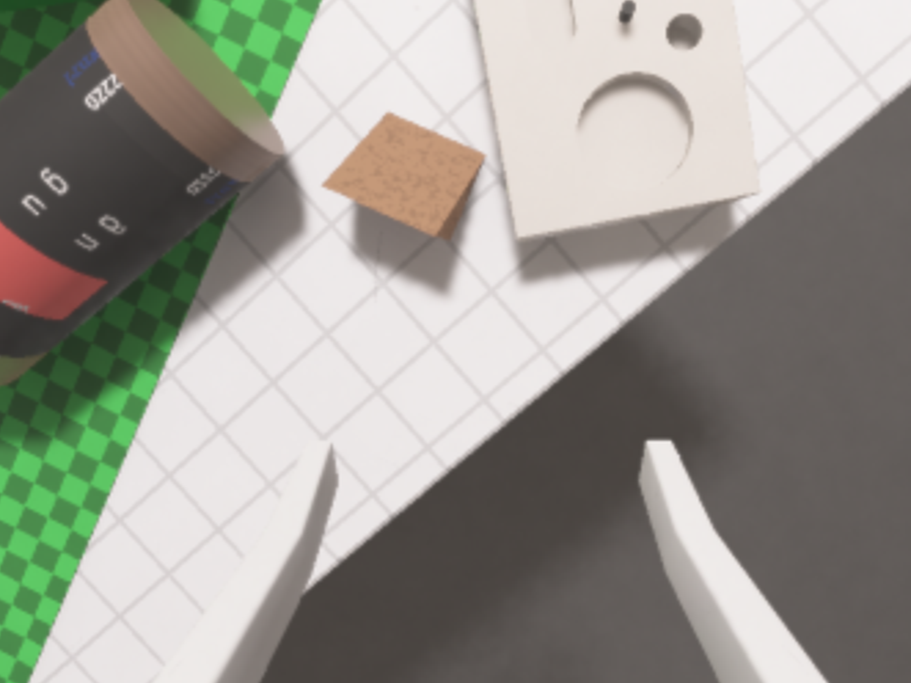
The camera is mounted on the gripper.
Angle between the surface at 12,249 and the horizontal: 29 deg
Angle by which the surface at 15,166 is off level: 1 deg
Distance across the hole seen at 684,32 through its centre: 1.2 centimeters
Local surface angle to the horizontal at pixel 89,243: 52 deg
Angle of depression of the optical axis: 80 deg
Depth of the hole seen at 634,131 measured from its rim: 0.7 centimeters
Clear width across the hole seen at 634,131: 3.8 centimeters
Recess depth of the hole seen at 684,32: 1.0 centimeters
